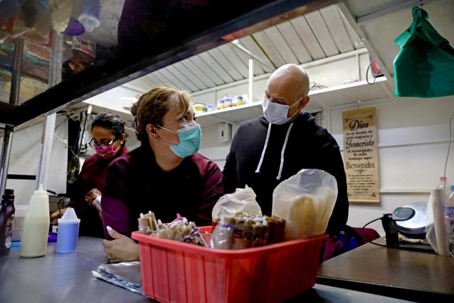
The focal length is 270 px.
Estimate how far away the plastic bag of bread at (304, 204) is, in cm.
58.5
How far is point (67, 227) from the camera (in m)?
1.02
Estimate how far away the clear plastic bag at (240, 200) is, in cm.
66.1
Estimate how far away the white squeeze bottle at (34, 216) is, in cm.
94.5
